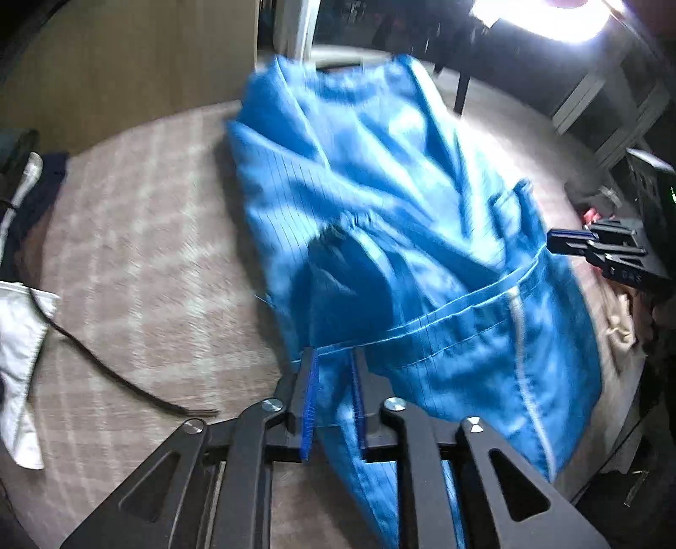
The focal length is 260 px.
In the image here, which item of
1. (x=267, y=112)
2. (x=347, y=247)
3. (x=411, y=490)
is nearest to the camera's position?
(x=411, y=490)

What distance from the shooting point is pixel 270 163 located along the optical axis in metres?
0.184

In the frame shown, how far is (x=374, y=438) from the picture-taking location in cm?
6.6

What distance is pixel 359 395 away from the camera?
8.4cm

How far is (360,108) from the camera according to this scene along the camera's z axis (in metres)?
0.238

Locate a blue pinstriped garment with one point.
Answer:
(380,203)

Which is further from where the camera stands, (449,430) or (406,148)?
(406,148)

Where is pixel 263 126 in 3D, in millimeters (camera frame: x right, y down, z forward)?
(-67, -146, 203)

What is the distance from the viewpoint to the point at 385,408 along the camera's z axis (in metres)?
0.074

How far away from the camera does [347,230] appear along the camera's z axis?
0.117 metres

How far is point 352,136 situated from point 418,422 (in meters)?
0.233

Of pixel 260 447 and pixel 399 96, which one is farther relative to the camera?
pixel 399 96

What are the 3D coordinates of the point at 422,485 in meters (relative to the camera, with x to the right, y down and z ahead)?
(0.020, 0.046, 0.044)

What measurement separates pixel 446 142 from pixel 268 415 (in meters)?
0.285

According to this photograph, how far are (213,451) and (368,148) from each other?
24.0cm

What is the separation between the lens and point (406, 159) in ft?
0.740

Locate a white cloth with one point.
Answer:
(21, 345)

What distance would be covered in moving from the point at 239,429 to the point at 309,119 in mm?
248

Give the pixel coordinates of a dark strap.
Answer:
(110,371)

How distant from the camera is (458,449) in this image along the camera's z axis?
61mm
